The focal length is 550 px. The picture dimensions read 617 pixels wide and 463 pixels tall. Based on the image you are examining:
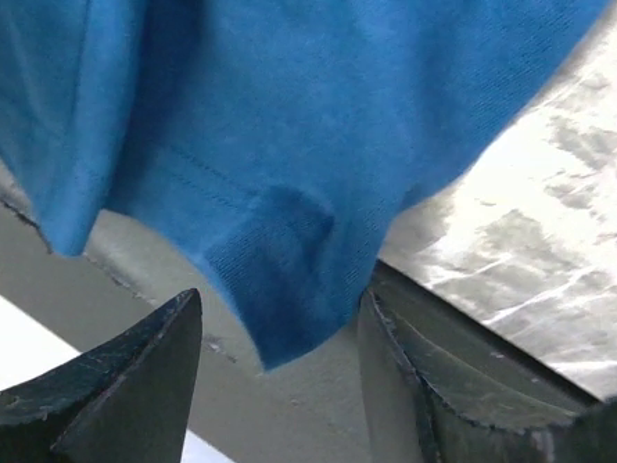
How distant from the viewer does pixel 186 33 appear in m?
0.141

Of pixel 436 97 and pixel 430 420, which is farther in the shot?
pixel 436 97

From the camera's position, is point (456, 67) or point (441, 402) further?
point (456, 67)

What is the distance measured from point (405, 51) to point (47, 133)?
0.101m

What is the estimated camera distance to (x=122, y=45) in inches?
4.98

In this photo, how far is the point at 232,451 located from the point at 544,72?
0.178 meters

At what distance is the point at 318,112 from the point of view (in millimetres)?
137

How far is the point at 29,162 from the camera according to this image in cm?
16.0

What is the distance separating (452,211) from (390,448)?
0.065 metres

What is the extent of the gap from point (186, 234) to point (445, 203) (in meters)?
0.077

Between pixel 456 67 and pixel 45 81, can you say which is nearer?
pixel 456 67

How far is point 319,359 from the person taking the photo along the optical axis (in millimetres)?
176

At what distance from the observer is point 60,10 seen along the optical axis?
0.130 m

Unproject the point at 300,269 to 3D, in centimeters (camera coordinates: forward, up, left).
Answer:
(14.8, -1.0, 0.2)

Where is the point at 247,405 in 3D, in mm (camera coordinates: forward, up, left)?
(199, -64, 22)

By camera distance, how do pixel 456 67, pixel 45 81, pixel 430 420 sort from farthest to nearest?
pixel 45 81
pixel 456 67
pixel 430 420

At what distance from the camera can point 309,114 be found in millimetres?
139

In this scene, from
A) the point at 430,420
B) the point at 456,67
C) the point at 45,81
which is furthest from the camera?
the point at 45,81

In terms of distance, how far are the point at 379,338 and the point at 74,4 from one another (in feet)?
0.342

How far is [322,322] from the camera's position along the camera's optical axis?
0.151 metres

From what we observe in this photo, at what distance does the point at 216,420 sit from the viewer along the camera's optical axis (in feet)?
0.693

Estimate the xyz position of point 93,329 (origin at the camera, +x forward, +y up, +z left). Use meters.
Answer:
(0.216, -0.039, 0.086)

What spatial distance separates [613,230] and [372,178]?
0.185ft
